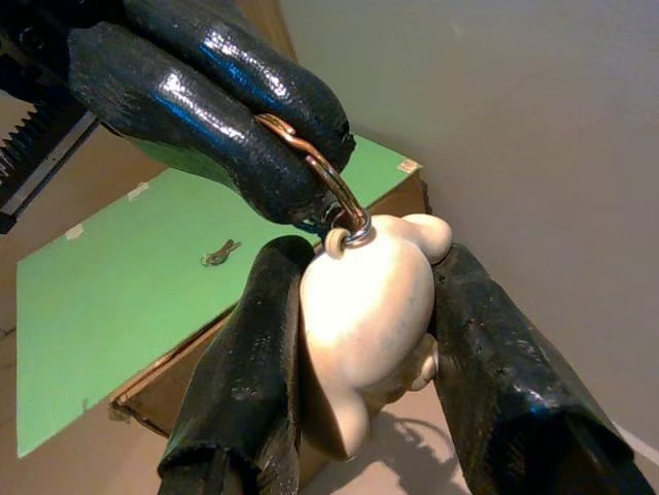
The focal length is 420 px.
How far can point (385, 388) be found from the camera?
7.7cm

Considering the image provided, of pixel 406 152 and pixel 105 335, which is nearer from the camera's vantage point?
pixel 105 335

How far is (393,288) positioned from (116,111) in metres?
0.067

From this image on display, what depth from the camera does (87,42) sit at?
8.5 cm

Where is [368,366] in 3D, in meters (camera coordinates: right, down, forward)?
(0.007, 0.021, 0.072)

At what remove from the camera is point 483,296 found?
72 millimetres

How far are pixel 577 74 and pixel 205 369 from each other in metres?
0.441

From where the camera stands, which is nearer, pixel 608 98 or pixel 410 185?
pixel 608 98

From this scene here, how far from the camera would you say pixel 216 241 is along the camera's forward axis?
0.608 metres

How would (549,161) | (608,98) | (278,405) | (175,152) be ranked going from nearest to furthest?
(278,405) < (175,152) < (608,98) < (549,161)

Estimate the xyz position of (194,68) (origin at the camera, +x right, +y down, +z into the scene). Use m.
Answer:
(-0.027, -0.035, 0.083)

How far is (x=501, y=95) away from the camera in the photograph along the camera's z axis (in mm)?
466

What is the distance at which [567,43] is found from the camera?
37.4cm

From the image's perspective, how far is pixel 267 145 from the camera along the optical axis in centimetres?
7.5

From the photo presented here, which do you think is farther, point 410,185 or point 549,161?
point 410,185

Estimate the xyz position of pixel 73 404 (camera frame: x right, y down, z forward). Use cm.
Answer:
(-28.8, 18.3, 46.9)

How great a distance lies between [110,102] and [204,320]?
447 mm

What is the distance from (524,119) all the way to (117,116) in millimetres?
468

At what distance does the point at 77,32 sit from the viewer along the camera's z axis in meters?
0.086

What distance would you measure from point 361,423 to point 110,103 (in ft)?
0.263

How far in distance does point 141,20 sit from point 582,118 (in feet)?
1.429

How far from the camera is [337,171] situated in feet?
0.269

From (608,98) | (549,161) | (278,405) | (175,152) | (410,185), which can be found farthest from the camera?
(410,185)
